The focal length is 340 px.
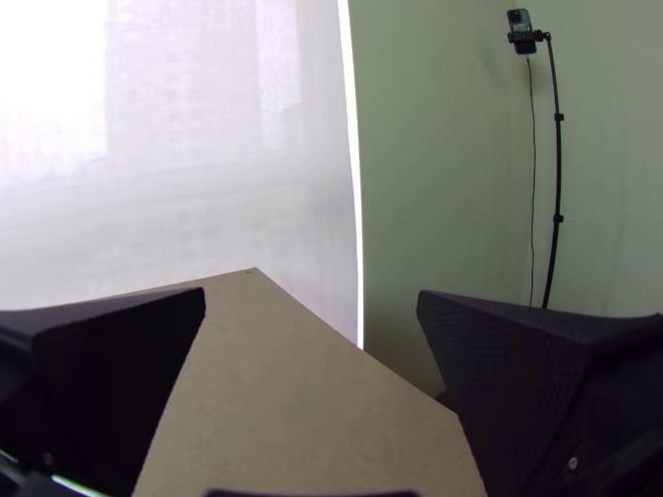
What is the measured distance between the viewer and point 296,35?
583mm

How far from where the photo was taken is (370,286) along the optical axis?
0.821 meters

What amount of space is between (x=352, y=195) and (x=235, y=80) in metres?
0.347

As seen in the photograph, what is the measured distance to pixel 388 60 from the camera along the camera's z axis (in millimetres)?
699

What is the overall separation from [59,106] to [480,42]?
108.7 centimetres

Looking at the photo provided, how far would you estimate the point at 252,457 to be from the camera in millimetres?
212

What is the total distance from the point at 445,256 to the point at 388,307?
214mm

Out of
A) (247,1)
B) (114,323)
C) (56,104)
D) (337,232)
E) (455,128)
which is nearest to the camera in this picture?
(114,323)

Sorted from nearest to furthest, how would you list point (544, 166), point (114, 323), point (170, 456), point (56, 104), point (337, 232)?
point (114, 323) < point (170, 456) < point (56, 104) < point (337, 232) < point (544, 166)

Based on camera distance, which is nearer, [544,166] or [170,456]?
[170,456]

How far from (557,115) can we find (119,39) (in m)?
1.099

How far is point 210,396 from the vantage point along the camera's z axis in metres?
0.277

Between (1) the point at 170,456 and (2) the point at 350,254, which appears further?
(2) the point at 350,254

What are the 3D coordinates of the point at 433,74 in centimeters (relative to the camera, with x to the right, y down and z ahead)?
(26.8, -43.7, 76.5)

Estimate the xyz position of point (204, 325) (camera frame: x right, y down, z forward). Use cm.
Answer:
(-15.6, 10.0, 39.9)

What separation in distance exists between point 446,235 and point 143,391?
90.0cm

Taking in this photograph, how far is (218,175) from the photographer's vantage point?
571mm

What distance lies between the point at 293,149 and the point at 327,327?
1.256 ft

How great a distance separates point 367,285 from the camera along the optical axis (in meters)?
0.817

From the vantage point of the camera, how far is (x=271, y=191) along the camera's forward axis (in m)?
0.634

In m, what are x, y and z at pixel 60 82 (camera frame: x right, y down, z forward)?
(-0.444, -0.259, 0.375)

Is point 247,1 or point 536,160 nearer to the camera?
point 247,1

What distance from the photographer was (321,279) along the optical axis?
738mm
